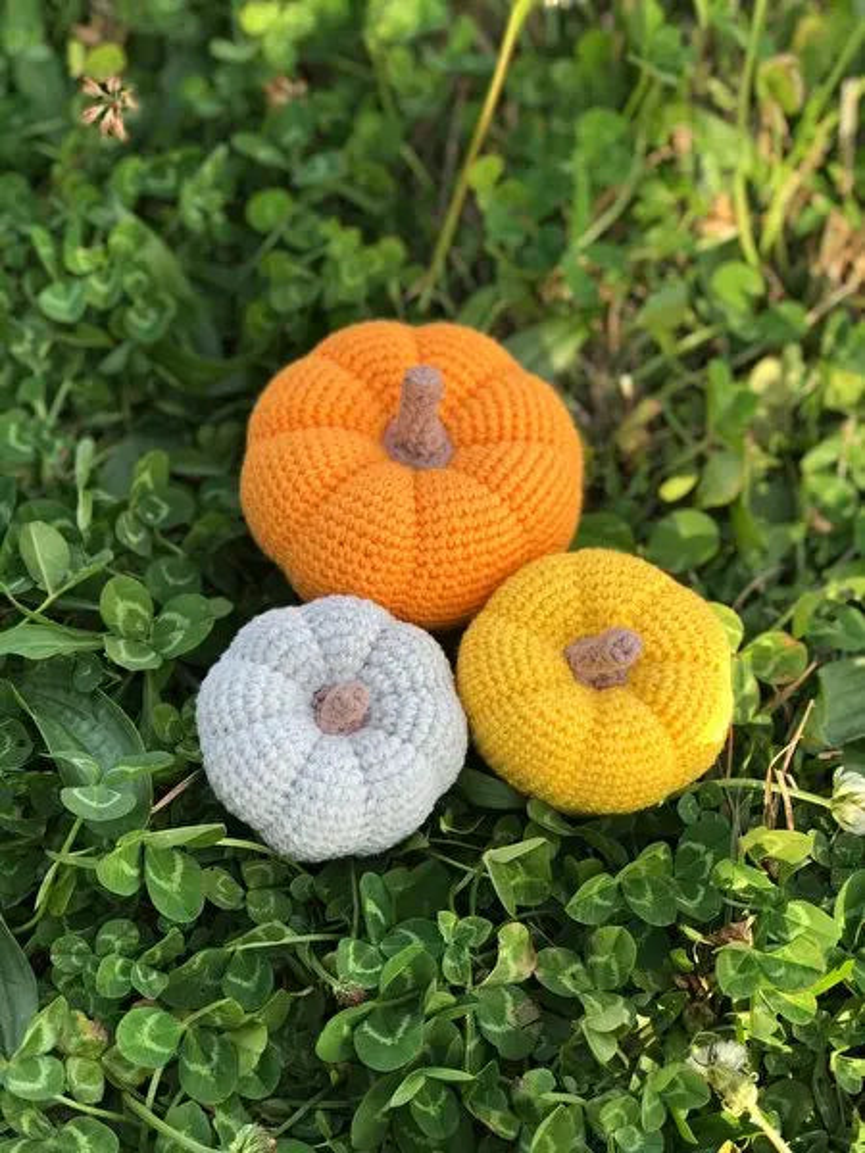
The white crocheted pumpkin at (331, 727) has a depth from the camera of 553mm.
The distance from the camera to the broad green leaf at (85, 733) comes out to 580mm.
distance from the white crocheted pumpkin at (331, 727) to the crocheted pumpkin at (410, 467) is roughly 81mm
Looking at point (54, 341) and the yellow crocheted pumpkin at (596, 683), the camera sits closer to the yellow crocheted pumpkin at (596, 683).
From the viewpoint of this photo, the crocheted pumpkin at (410, 467) is 588mm away.
Between point (600, 177) and point (321, 414), the more distant from the lens is point (600, 177).
